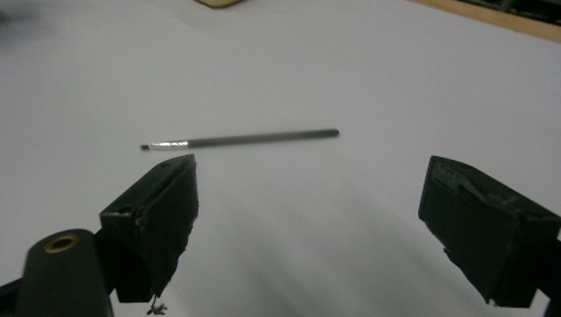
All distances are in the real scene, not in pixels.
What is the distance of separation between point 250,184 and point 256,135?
4.6 cm

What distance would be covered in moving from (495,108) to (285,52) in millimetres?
199

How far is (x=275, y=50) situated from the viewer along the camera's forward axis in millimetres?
306

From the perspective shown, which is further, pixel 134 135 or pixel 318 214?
pixel 134 135

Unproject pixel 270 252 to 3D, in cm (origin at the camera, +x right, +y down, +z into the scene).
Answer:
(-0.5, 5.4, 16.3)

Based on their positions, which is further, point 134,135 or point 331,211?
point 134,135

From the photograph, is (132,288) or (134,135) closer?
(132,288)

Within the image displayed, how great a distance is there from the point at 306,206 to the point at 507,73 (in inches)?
9.48

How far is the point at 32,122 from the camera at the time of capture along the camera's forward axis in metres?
0.25

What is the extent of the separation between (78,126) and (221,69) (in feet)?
0.45

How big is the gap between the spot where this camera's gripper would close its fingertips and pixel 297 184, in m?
0.08

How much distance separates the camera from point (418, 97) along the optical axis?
0.25 m

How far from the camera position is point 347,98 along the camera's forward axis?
0.823 ft

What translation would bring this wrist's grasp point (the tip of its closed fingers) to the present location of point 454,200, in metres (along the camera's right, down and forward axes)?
(0.038, 0.005, -0.035)

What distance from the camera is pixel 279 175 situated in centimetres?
19.9

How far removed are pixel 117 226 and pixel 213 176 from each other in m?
0.14

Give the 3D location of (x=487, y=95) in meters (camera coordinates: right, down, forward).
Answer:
(0.179, -0.054, 0.246)

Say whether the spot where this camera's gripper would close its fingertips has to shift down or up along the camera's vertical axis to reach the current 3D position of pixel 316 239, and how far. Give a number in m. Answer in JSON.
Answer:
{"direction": "down", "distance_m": 0.041}

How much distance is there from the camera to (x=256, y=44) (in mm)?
317

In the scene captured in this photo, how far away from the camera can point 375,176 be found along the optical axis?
0.20 metres

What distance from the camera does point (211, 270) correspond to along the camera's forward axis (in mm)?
158

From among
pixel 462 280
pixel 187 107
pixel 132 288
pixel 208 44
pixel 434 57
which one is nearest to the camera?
pixel 132 288

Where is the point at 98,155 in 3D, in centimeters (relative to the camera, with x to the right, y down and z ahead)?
(-13.8, -0.2, 21.7)

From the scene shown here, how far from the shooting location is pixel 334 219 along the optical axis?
0.575 feet

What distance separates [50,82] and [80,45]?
0.07 m

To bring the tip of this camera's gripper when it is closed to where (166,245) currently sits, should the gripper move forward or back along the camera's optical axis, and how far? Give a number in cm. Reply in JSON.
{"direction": "back", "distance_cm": 4.0}

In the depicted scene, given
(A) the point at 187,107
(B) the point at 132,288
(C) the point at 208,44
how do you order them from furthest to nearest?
(C) the point at 208,44, (A) the point at 187,107, (B) the point at 132,288
